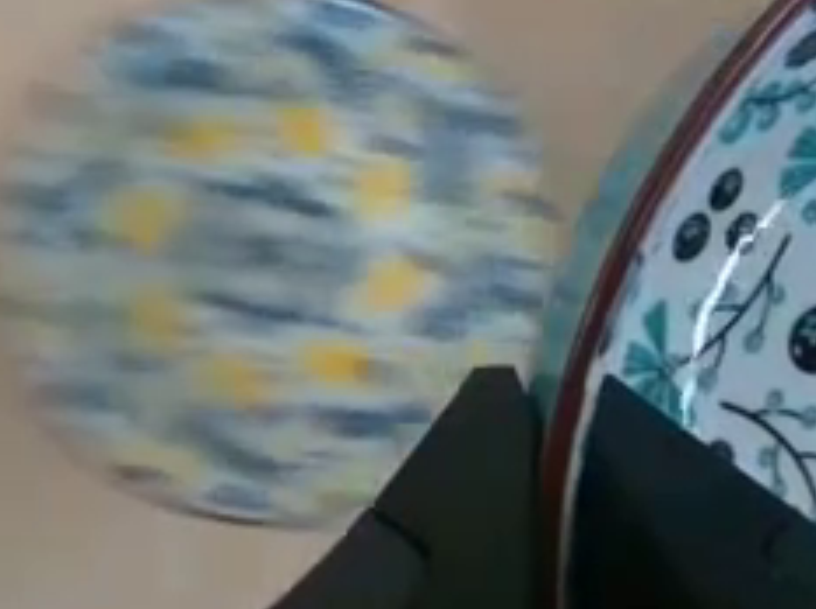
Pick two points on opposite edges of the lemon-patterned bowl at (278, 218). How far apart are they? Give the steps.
Actual span ≈ 12.1 cm
Edges: (56, 425), (471, 64)
Apparent span = √((471 − 56)² + (425 − 64)²) = 550 px
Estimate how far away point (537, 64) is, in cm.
33.1
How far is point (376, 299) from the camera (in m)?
0.299
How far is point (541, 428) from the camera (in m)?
0.094
